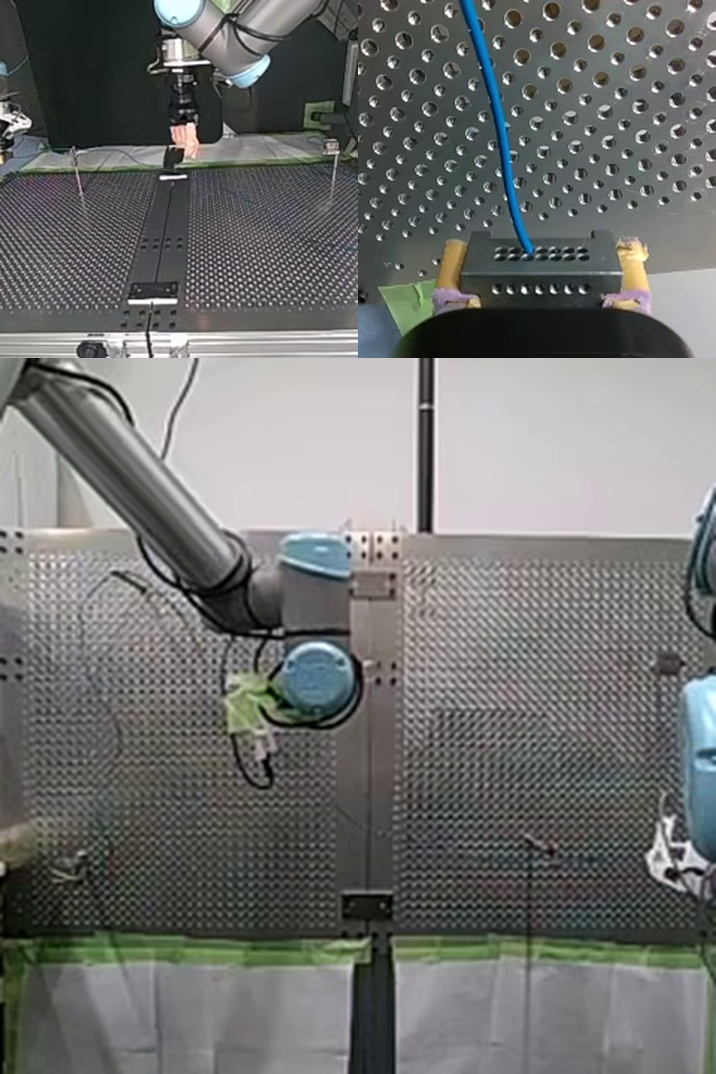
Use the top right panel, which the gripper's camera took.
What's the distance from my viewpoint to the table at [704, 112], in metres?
I'd estimate 0.256 m.

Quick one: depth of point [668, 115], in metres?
The depth is 0.258 m.

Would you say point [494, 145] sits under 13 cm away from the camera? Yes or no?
No.

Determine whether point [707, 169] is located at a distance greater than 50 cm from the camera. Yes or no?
No.

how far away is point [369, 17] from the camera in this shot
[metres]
Close to 0.234 m.

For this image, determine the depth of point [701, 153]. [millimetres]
The depth is 271 mm.

